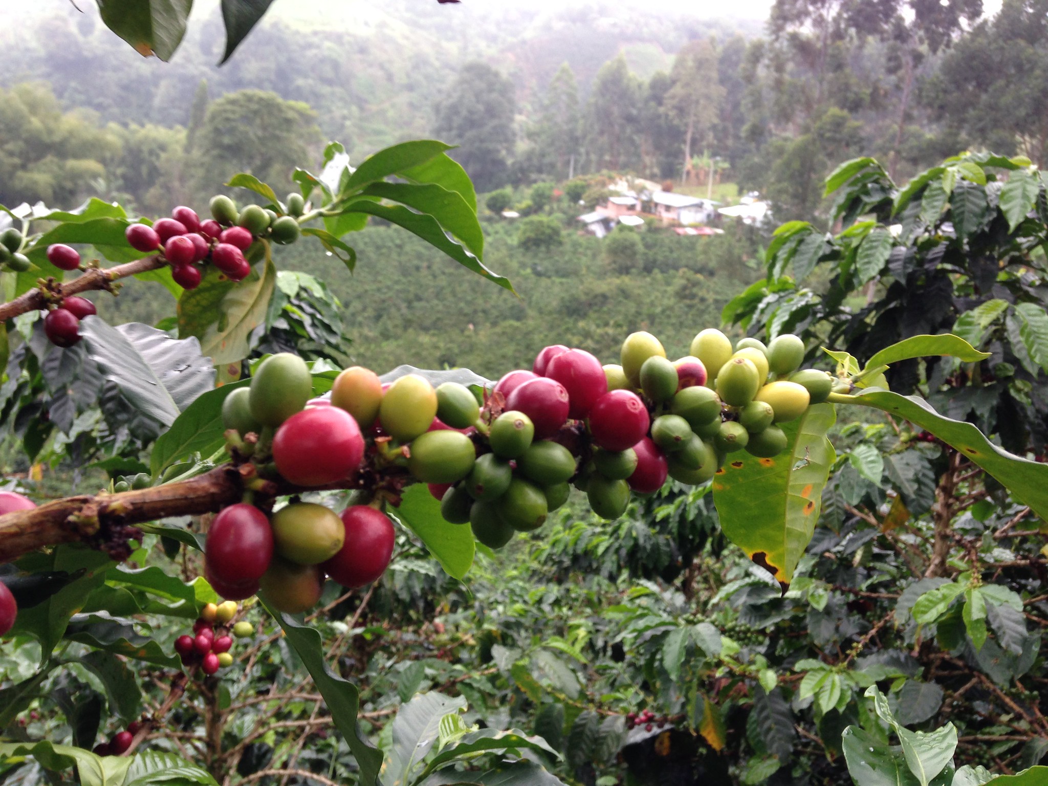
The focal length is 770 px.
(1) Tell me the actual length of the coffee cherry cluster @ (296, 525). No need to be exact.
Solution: 5cm
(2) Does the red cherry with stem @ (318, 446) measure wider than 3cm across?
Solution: no
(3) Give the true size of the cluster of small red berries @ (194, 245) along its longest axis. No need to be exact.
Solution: 4cm
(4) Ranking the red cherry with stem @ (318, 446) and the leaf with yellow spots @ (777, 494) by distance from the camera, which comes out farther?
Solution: the leaf with yellow spots
